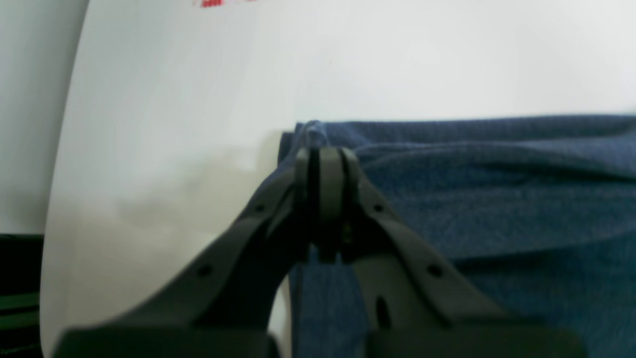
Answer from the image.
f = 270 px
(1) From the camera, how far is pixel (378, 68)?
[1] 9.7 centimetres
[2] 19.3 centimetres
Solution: [2]
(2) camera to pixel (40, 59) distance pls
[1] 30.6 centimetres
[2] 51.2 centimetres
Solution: [1]
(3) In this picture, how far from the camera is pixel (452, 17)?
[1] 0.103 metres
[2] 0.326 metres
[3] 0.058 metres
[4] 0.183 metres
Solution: [4]
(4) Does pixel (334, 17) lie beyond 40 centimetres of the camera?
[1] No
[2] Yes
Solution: [1]
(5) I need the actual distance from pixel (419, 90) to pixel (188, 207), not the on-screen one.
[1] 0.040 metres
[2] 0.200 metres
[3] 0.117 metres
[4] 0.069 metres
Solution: [2]
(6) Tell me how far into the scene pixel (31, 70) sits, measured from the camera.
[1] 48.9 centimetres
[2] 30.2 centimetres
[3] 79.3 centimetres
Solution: [2]
